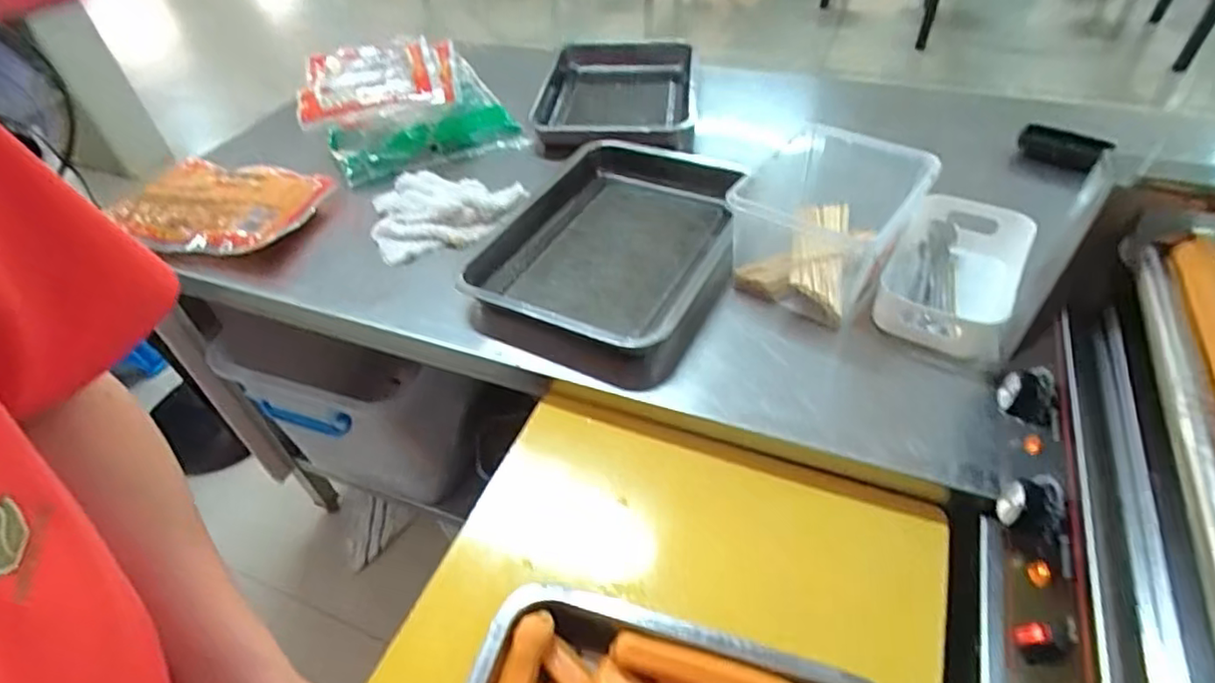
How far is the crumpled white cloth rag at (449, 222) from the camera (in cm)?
84.5
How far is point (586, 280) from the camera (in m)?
0.731
